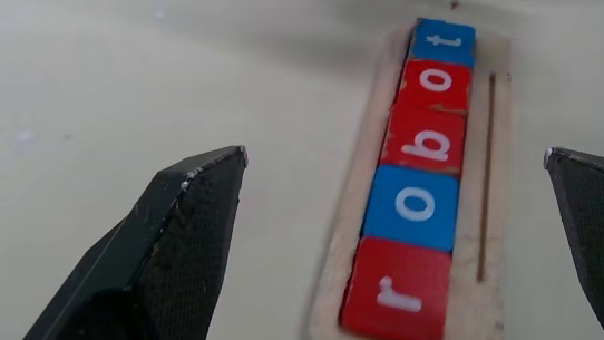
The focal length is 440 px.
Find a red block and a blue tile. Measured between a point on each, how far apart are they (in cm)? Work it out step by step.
Red block: pixel (397, 293), depth ≈ 13.5 cm
Blue tile: pixel (412, 207), depth ≈ 15.5 cm
Gap across the image ≈ 2.4 cm
Depth gap = 15.5 - 13.5 = 2.0 cm
Distance = sqrt(gap across the image^2 + depth gap^2) = sqrt(2.4^2 + 2.0^2) = 3.1 cm
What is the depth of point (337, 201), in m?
0.17
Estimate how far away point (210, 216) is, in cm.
8.0
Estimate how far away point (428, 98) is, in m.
0.19
